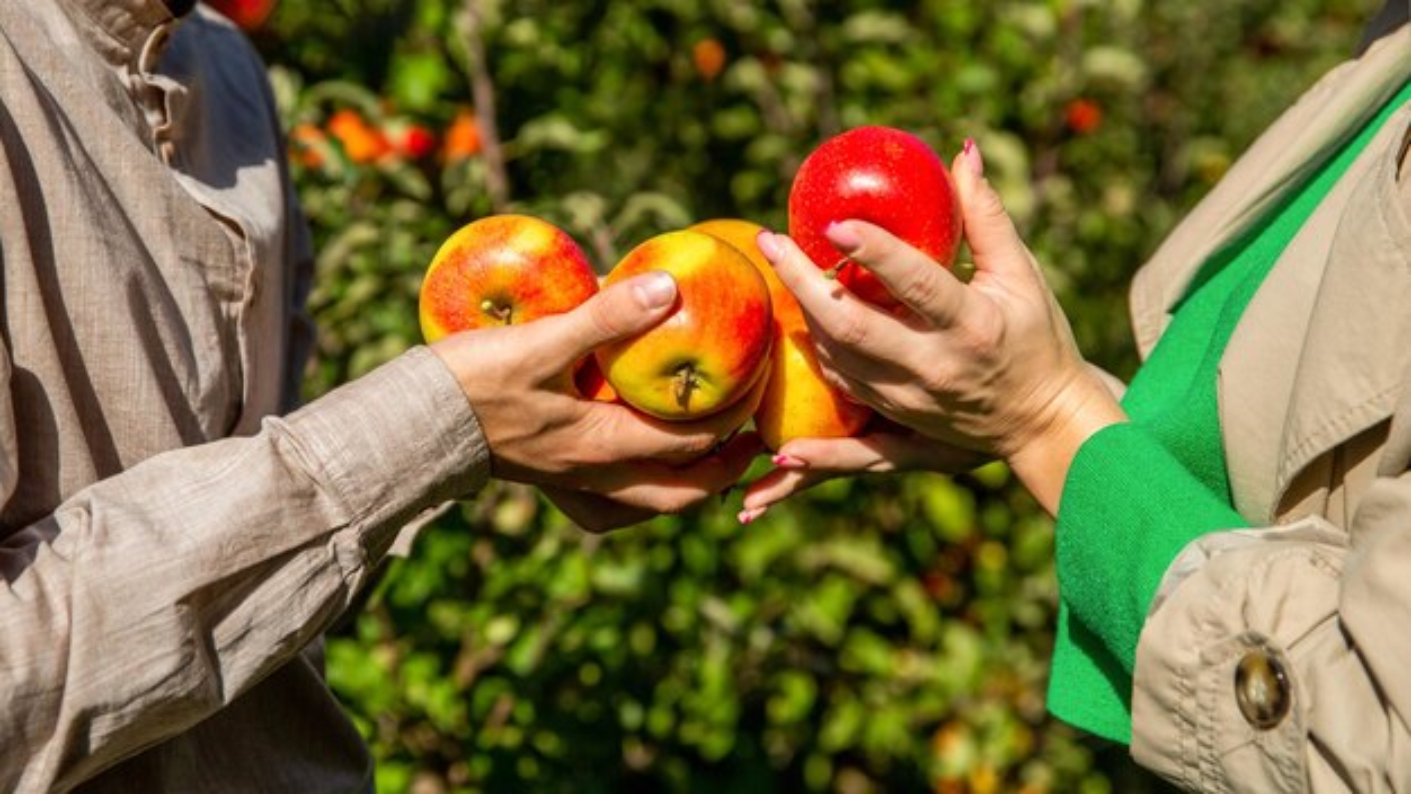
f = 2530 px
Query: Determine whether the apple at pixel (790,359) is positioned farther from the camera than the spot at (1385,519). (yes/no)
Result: yes
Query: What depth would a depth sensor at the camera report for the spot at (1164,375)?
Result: Estimated at 102.0 centimetres.
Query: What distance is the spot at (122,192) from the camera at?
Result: Approximately 89.9 centimetres.
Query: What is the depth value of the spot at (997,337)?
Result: About 91.4 centimetres from the camera.
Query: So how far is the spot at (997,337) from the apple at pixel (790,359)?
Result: Best guess: 9.2 centimetres.
